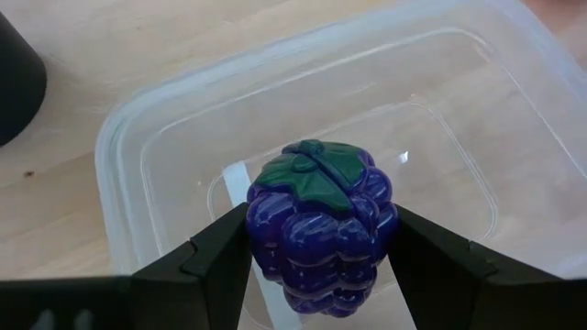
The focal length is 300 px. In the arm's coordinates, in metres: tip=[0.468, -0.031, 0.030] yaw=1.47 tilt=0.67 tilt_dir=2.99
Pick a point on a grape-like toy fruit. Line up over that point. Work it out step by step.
Grape-like toy fruit: pixel (320, 223)
Where the gripper would land: (323, 219)
Error right in the picture ≈ -0.005 m
Error up in the picture ≈ -0.006 m
Picture right, in the arm's axes = (cos(yaw), sin(yaw)) = (cos(1.47), sin(1.47)) = (0.101, 0.995)
Picture up, in the arm's axes = (-sin(yaw), cos(yaw)) = (-0.995, 0.101)
Move = error right × picture right + error up × picture up = -0.005 × (0.101, 0.995) + (-0.006) × (-0.995, 0.101) = (0.005, -0.006) m
Goal = tip + move = (0.468, -0.031) + (0.005, -0.006) = (0.473, -0.037) m
Distance to move = √(0.005² + (-0.006)²) = 0.008 m
Lined up before moving (within 0.02 m)? 0.008 < 0.02, so yes
